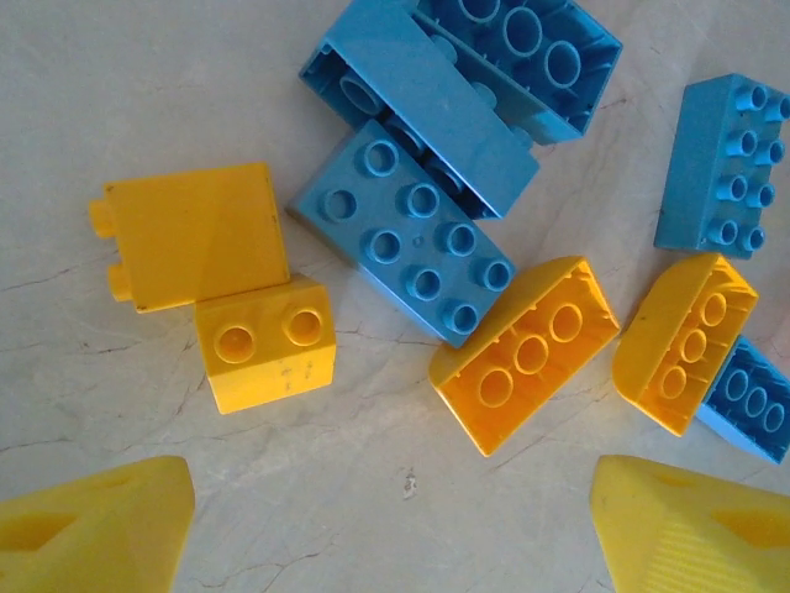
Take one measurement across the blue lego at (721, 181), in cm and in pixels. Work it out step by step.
Actual span ≈ 6.2 cm
Edges: (708, 250), (743, 77)
Span in pixels = √((743 − 708)² + (250 − 77)²) = 177 px
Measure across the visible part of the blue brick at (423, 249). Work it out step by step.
Actual span ≈ 6.2 cm
Edges: (328, 163), (488, 308)
Span in pixels = √((488 − 328)² + (308 − 163)²) = 216 px
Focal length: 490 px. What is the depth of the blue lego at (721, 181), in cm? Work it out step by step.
Distance = focal length × actual span / span in pixels = 490 × 6.2 / 177 = 17.2 cm
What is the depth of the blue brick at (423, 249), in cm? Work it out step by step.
Distance = focal length × actual span / span in pixels = 490 × 6.2 / 216 = 14.1 cm
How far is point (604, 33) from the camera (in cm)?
14.2
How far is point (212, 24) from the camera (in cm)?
12.6
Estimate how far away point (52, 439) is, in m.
0.127
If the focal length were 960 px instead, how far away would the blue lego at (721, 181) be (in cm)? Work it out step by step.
Distance = focal length × actual span / span in pixels = 960 × 6.2 / 177 = 33.6 cm
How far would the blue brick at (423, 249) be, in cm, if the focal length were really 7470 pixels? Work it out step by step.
Distance = focal length × actual span / span in pixels = 7470 × 6.2 / 216 = 214.4 cm
